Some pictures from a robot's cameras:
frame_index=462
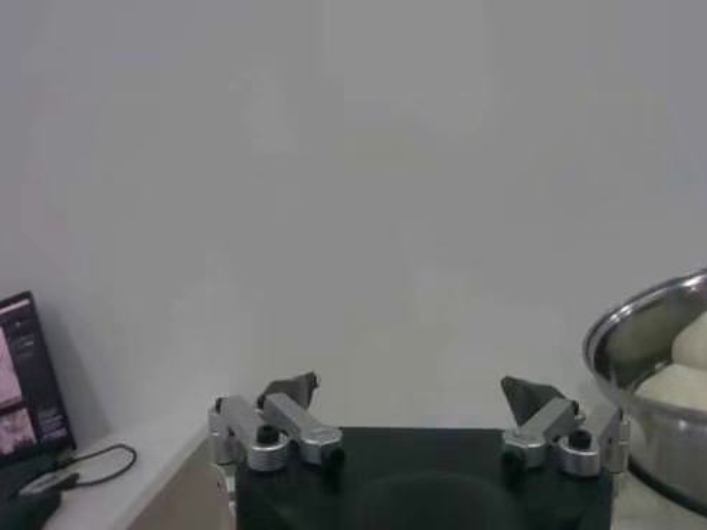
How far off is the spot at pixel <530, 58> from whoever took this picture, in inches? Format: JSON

{"value_in": 24.3}

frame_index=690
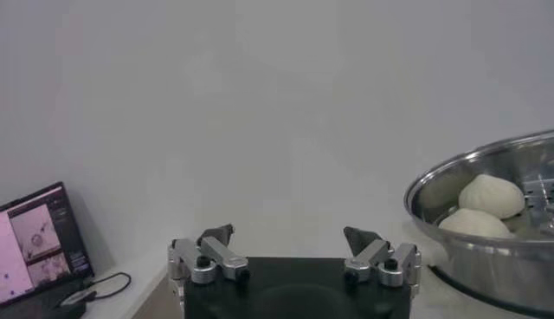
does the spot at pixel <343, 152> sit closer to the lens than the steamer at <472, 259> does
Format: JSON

{"value": false}

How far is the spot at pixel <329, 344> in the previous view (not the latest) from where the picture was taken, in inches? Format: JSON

{"value_in": 28.5}

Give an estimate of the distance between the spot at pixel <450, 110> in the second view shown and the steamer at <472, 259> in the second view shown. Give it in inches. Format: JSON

{"value_in": 18.2}

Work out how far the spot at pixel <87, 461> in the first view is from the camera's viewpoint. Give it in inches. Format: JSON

{"value_in": 26.7}

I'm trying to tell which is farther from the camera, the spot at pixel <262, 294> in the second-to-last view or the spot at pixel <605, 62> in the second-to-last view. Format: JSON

{"value": "spot at pixel <262, 294> in the second-to-last view"}

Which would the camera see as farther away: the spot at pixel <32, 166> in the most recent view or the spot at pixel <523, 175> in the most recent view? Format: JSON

{"value": "spot at pixel <32, 166> in the most recent view"}

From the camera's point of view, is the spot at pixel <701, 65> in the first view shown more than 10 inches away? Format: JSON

{"value": true}

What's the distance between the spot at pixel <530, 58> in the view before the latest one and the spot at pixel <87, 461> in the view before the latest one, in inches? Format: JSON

{"value_in": 32.2}

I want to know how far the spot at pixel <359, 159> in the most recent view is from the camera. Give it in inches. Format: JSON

{"value_in": 26.2}

